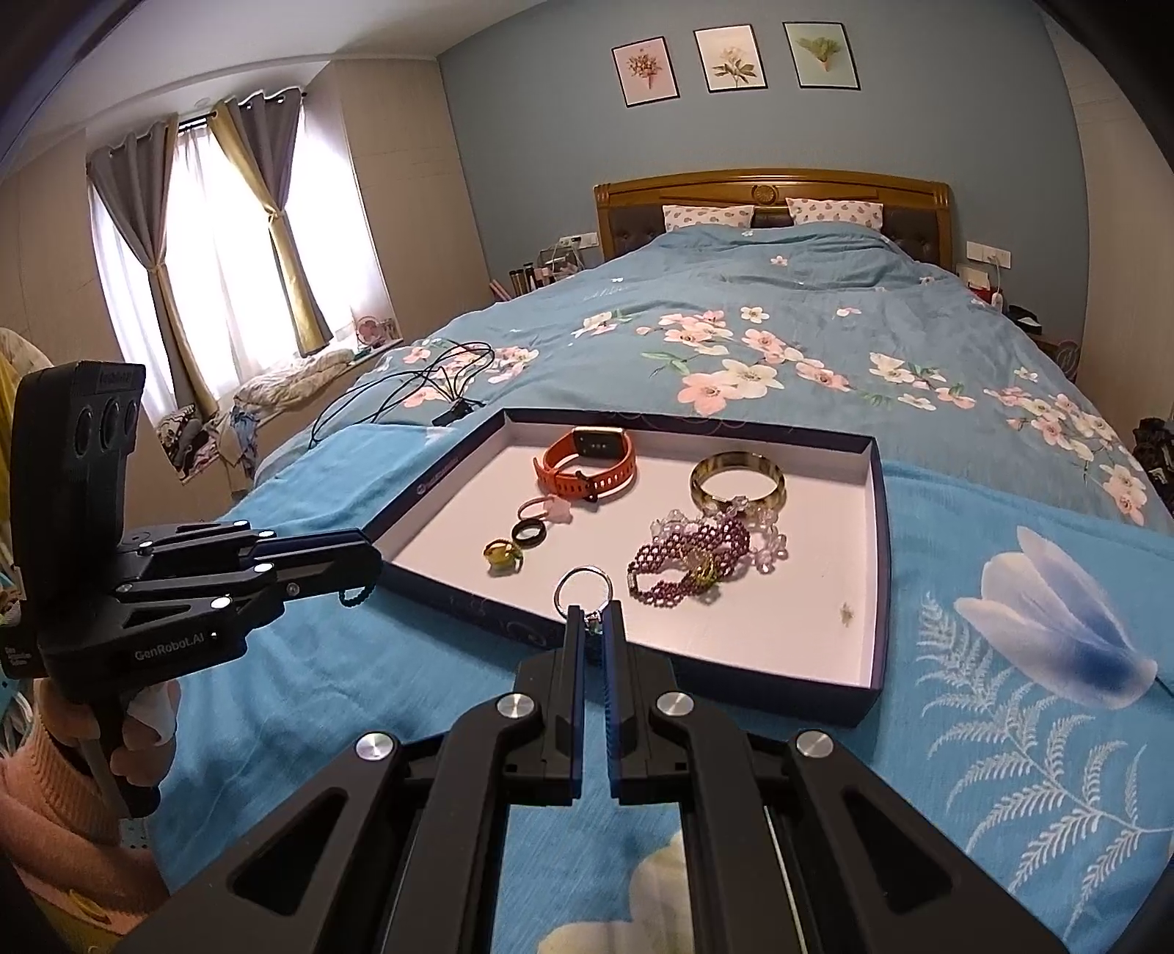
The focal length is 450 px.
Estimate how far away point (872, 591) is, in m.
0.185
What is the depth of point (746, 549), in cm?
22.6
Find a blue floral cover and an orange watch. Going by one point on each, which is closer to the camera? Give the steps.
Blue floral cover: pixel (927, 372), depth ≈ 59.2 cm
Orange watch: pixel (585, 442), depth ≈ 33.3 cm
Depths: 33.3 < 59.2
Closer: orange watch
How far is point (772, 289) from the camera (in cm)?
97.5
